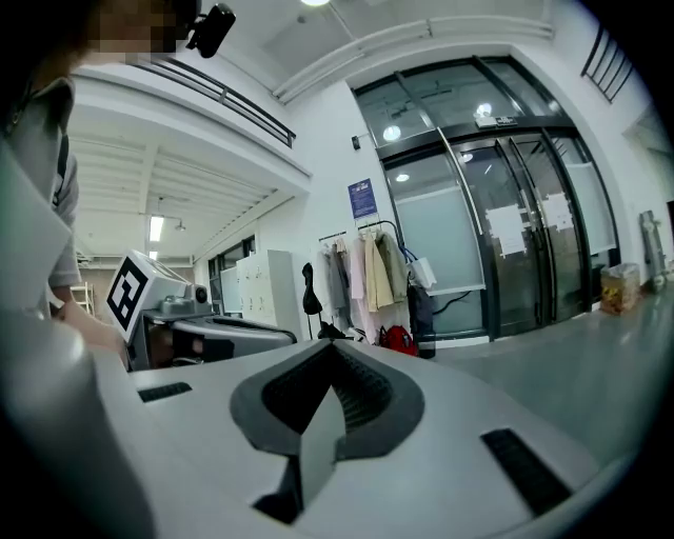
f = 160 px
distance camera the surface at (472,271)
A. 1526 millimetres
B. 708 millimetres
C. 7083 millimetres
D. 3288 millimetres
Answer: A. 1526 millimetres
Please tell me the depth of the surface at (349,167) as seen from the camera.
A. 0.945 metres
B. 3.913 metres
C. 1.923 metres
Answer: C. 1.923 metres
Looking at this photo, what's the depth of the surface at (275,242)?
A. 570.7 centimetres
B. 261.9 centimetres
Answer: B. 261.9 centimetres
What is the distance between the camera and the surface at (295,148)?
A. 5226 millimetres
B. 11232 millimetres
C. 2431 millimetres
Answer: C. 2431 millimetres
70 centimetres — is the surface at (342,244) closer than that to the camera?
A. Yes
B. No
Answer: B. No
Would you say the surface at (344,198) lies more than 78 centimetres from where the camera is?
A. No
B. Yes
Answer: B. Yes
